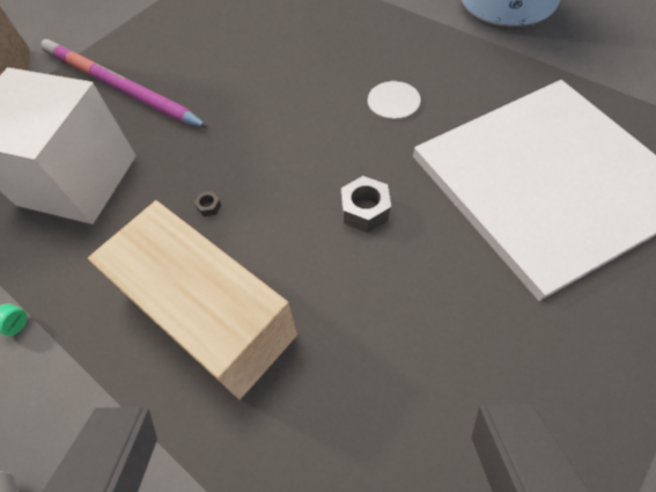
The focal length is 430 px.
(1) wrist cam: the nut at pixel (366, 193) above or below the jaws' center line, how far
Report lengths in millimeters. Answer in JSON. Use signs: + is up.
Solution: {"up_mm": 6}
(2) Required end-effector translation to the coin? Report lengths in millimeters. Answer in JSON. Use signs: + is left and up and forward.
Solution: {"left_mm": -41, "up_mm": 37, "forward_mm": 170}
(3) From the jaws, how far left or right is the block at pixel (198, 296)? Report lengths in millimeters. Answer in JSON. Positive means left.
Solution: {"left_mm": 37}
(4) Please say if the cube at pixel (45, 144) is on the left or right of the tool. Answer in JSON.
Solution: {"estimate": "left"}
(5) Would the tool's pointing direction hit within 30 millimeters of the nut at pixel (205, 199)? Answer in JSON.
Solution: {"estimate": false}
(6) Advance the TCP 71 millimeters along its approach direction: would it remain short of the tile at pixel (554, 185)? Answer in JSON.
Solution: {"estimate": true}
